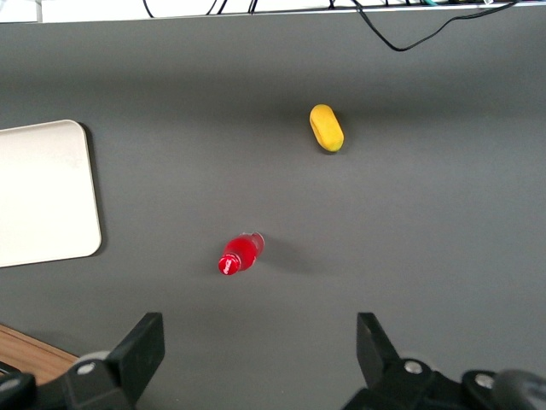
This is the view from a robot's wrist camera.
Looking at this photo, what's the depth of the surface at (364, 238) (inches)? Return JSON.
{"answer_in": 24.6}
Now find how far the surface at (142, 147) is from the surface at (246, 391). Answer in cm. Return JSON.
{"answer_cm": 51.8}
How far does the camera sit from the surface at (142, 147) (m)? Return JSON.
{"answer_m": 0.654}
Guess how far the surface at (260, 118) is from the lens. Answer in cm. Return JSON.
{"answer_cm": 63.3}
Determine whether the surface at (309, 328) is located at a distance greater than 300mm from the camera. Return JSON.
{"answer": true}
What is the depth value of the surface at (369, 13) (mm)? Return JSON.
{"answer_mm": 609}
